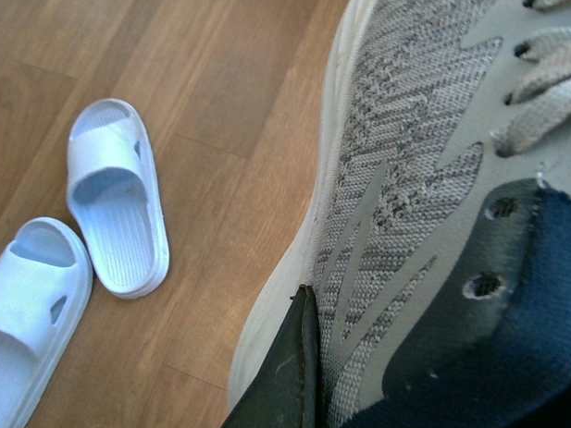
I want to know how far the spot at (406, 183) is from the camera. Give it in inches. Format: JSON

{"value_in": 3.1}

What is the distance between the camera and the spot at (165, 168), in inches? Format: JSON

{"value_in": 18.0}

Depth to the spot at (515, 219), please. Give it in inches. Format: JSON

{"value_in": 2.4}

